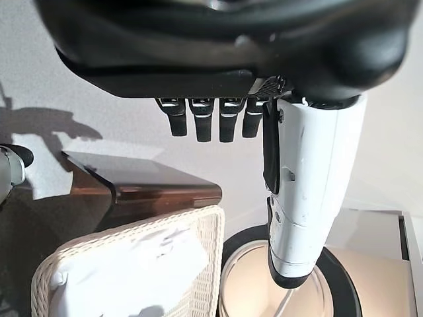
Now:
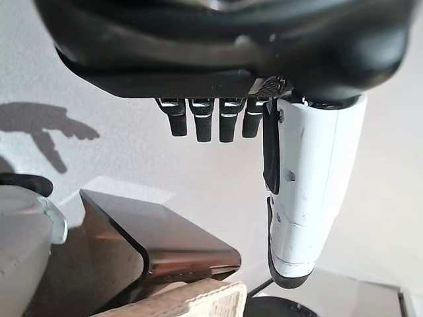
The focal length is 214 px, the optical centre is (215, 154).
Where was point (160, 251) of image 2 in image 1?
[130, 185]
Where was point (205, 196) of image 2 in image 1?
[195, 148]
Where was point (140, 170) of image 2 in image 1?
[121, 128]
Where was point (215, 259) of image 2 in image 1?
[192, 191]
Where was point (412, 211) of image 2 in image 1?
[413, 137]
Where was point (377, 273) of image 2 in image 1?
[378, 202]
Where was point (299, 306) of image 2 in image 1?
hidden
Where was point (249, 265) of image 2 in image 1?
[251, 208]
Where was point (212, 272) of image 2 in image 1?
[190, 202]
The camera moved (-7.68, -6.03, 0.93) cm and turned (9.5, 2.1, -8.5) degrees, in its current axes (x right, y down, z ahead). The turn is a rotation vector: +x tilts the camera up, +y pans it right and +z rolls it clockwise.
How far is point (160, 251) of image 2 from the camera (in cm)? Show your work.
Match in image 1: (130, 185)
Lens distortion: small
Corrected for the turn = (130, 185) rotated by (-9.5, -2.1, 8.5) degrees = (111, 209)
Shift in x = 111 − 160 = -49 px
Pixels from centre = 111 − 215 = -104 px
Depth = (focal length × move right − pixels from centre × move ahead) ÷ shift = (214 × (-7.68) − (-104) × 0.93) ÷ (-49) = (-1643.52 − (-96.72)) ÷ (-49) = -1546.8 ÷ (-49) = 31.6 cm
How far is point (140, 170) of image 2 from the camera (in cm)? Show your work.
Match in image 1: (121, 128)
Lens distortion: small
Corrected for the turn = (121, 128) rotated by (-9.5, -2.1, 8.5) degrees = (115, 149)
Shift in x = 115 − 140 = -25 px
Pixels from centre = 115 − 215 = -100 px
Depth = (focal length × move right − pixels from centre × move ahead) ÷ shift = (214 × (-7.68) − (-100) × 0.93) ÷ (-25) = (-1643.52 − (-93)) ÷ (-25) = -1550.52 ÷ (-25) = 62.0 cm
